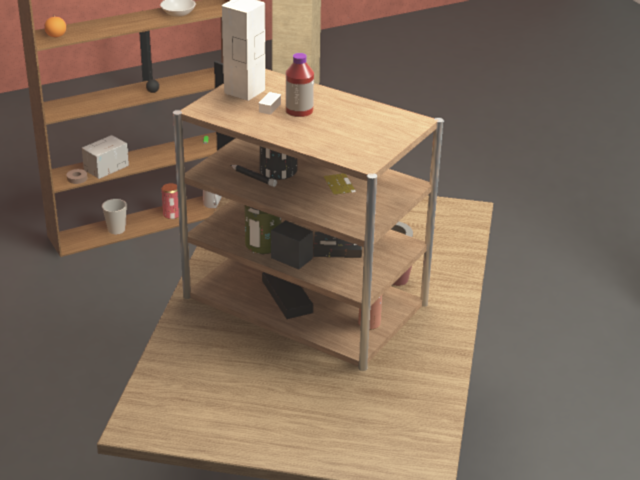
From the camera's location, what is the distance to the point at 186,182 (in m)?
2.781

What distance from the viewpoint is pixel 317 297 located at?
2.950m

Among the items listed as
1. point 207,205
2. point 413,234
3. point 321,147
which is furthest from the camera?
point 207,205

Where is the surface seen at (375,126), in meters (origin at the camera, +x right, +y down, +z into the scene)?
(0.123, -0.251, 2.651)

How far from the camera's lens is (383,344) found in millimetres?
2815

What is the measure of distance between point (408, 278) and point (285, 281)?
31.9 centimetres

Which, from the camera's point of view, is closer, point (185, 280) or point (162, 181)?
point (185, 280)

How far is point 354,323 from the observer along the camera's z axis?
2864mm

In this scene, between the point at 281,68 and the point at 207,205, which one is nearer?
the point at 207,205

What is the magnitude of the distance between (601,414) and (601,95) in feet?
7.296

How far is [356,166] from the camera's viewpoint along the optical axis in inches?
98.46

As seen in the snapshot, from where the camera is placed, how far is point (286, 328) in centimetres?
284.3

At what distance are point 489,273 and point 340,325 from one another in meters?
1.520

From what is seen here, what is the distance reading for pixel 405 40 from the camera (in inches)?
234.31

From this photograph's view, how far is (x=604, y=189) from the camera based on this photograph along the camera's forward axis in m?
4.774

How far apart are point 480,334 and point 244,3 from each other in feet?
5.587

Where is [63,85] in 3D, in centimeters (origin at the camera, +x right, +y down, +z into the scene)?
(-116.9, -70.4, 546.2)

